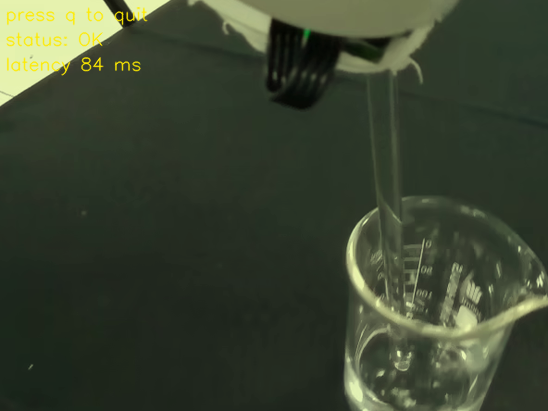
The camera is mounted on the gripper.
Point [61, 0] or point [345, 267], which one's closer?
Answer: point [345, 267]
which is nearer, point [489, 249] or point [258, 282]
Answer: point [489, 249]
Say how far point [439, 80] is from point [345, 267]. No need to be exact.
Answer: 23 cm
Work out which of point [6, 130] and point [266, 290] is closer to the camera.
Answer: point [266, 290]
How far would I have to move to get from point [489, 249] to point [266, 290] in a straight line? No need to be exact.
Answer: 14 cm
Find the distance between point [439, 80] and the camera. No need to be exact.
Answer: 48 cm
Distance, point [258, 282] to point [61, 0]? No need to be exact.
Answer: 246 cm
